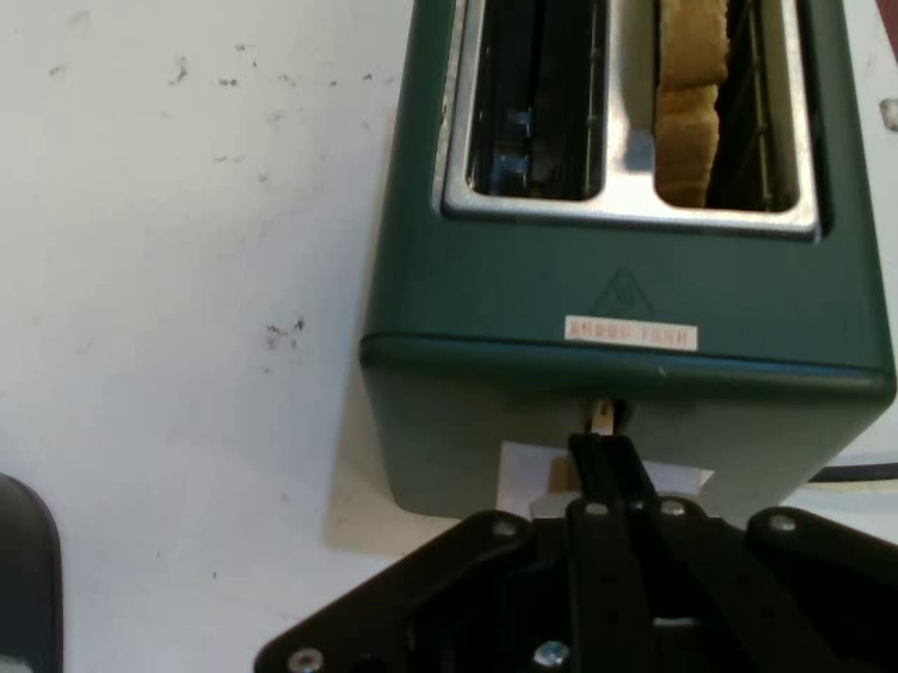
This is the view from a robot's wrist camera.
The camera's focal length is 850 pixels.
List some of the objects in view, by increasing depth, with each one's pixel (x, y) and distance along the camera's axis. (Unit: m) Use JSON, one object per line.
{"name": "bread slice", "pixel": [693, 37], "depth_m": 0.198}
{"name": "green toaster", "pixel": [532, 271], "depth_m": 0.205}
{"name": "bread slice", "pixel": [688, 122], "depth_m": 0.213}

